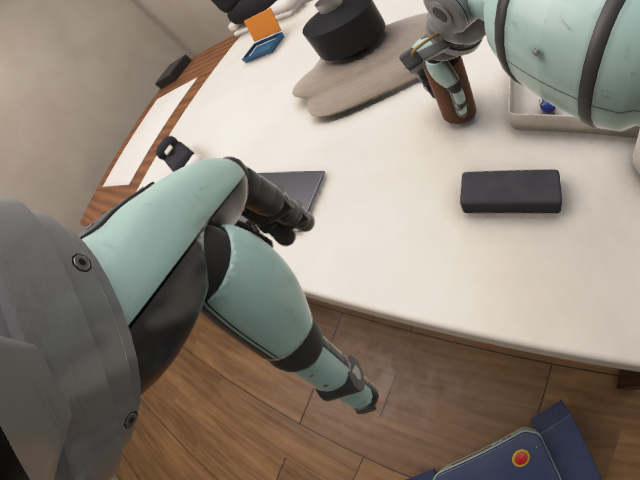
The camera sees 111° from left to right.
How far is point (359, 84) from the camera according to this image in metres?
0.599

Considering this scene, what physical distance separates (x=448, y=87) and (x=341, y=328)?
1.037 m

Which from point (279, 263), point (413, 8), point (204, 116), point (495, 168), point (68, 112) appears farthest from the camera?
point (68, 112)

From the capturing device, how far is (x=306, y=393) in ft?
3.949

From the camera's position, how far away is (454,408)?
0.902 metres

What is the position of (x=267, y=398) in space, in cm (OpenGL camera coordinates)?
(-22.2, -67.1, -128.3)

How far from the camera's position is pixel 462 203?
1.247 feet

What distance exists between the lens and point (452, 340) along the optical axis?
1009 millimetres

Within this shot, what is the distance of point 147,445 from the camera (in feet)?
5.024

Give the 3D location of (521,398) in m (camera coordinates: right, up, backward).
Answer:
(0.614, -0.483, -0.801)

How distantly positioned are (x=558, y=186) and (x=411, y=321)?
243 millimetres

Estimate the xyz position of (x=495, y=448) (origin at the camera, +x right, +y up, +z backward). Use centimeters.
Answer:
(44.1, -52.4, -63.6)

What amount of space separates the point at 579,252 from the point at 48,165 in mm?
2446

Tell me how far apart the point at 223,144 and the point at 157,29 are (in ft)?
6.627

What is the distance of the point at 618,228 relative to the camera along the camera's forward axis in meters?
0.275

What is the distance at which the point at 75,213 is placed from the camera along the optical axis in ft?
5.827

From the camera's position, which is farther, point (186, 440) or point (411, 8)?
point (186, 440)

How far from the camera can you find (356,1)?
0.554m

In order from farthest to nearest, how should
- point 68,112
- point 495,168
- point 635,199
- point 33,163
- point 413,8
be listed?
point 68,112 > point 33,163 > point 413,8 > point 495,168 > point 635,199

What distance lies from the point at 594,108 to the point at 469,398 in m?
0.995

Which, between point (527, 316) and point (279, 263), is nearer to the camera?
point (279, 263)

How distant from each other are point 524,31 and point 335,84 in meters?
0.526
